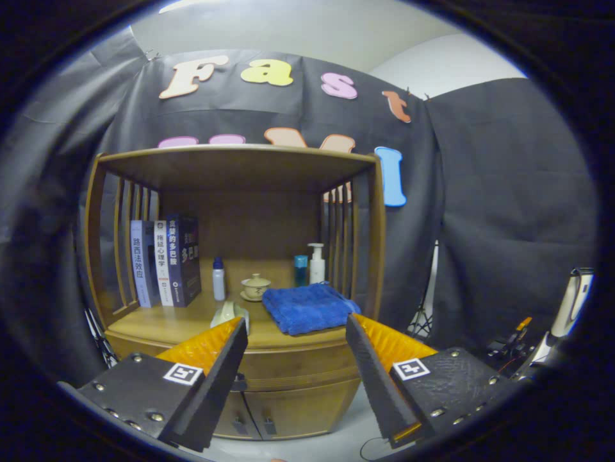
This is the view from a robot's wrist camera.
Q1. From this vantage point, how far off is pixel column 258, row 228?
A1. It's roughly 65.6 centimeters from the lens.

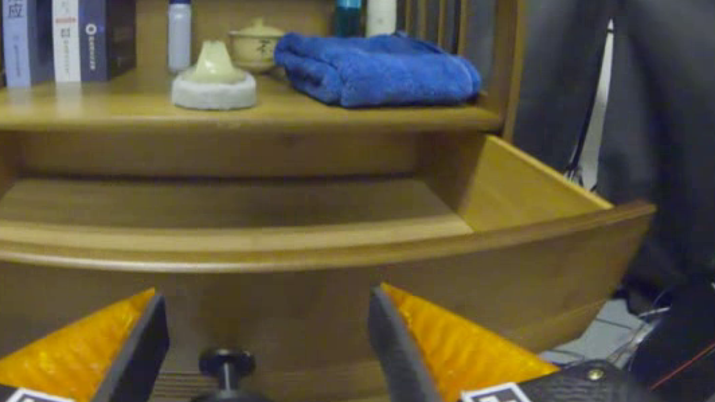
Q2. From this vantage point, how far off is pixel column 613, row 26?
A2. It's roughly 94.6 centimeters from the lens.

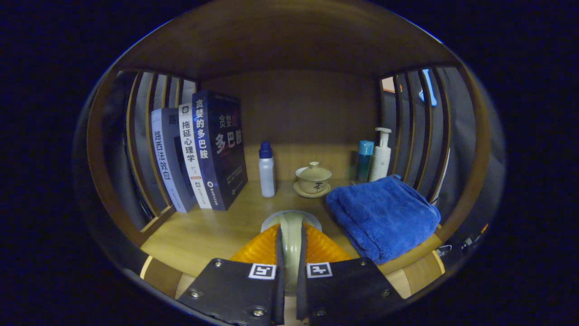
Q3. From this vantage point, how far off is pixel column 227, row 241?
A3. It's roughly 19.9 centimeters from the lens.

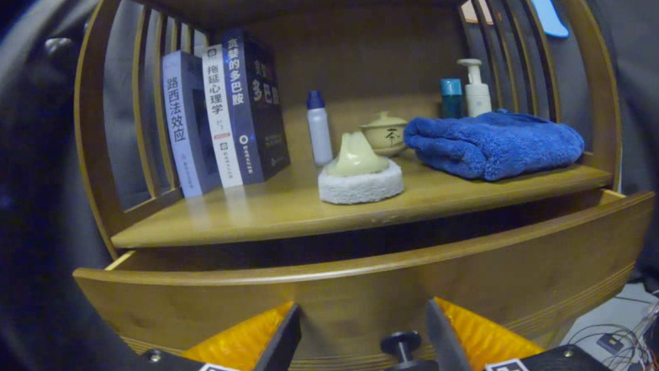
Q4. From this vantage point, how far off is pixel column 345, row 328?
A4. It's roughly 14.3 centimeters from the lens.

